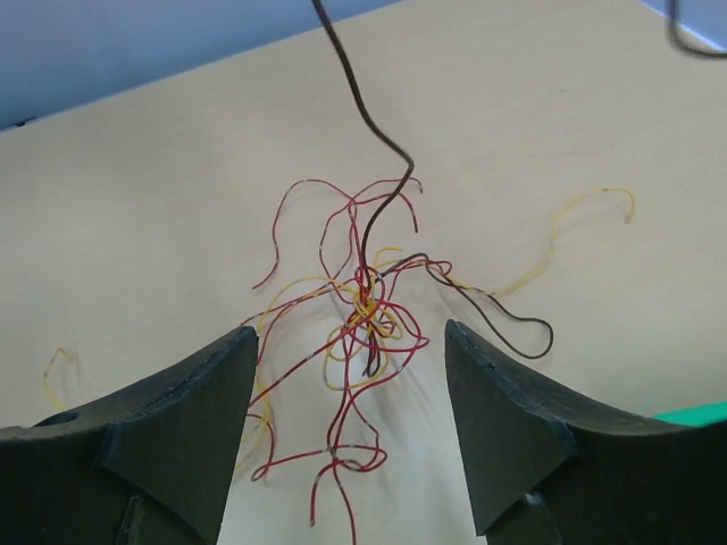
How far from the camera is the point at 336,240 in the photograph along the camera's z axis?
1.129 ft

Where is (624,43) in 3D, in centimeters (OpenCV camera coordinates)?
(25.9, -23.3, 44.5)

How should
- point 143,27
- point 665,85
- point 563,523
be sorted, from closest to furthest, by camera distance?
point 563,523 → point 665,85 → point 143,27

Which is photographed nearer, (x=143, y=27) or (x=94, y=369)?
(x=94, y=369)

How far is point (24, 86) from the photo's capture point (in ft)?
1.531

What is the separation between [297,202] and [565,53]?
31.1 centimetres

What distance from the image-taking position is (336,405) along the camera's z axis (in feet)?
0.910

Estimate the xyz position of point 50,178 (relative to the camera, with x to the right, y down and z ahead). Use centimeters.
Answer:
(-28.9, -8.9, 40.7)

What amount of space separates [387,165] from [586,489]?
348mm

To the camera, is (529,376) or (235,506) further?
(235,506)

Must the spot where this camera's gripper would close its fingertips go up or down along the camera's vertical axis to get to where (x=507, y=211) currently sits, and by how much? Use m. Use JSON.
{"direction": "up", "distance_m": 0.069}

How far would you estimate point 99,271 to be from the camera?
346 millimetres

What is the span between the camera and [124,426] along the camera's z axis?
0.068m

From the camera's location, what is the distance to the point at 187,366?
104mm

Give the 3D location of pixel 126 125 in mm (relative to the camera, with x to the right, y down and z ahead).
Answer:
(-236, -148, 439)

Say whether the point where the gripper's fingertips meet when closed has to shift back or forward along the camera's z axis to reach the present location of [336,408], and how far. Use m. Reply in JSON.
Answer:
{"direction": "forward", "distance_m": 0.128}

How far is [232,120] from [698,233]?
0.402 meters

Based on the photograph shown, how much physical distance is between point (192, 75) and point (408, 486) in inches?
17.76

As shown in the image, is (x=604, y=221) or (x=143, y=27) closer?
(x=604, y=221)

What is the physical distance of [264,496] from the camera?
0.830 ft

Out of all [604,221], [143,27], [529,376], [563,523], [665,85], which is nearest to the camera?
[563,523]

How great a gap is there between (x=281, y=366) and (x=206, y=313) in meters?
0.071

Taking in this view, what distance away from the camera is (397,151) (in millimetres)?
390

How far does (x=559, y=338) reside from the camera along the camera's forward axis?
28.9 cm

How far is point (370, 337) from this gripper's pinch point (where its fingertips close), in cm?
15.2

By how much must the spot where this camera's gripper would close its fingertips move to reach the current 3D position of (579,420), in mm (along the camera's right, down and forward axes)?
(39, 3, -79)

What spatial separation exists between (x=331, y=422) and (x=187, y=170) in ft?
0.853
